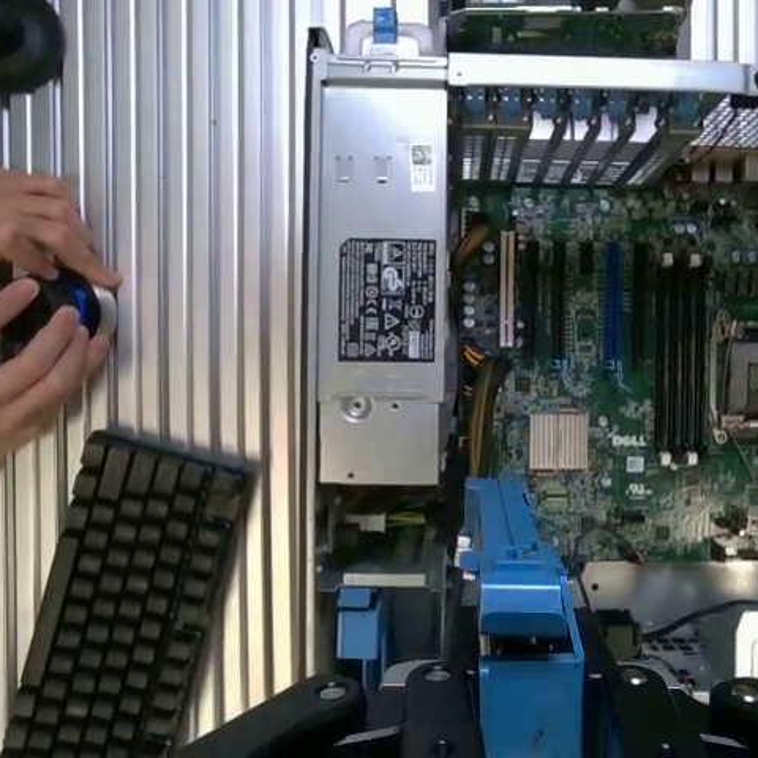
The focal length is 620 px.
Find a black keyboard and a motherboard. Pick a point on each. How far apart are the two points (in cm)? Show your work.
Black keyboard: pixel (153, 517), depth: about 45.1 cm
Motherboard: pixel (678, 324), depth: about 47.9 cm
Gap across the image: about 41.7 cm
Depth gap = 47.9 - 45.1 = 2.8 cm
Distance = sqrt(gap across the image^2 + depth gap^2) = sqrt(41.7^2 + 2.8^2) = 41.8 cm
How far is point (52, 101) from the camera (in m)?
0.483
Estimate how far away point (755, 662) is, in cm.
40.4
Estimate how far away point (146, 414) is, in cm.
48.5
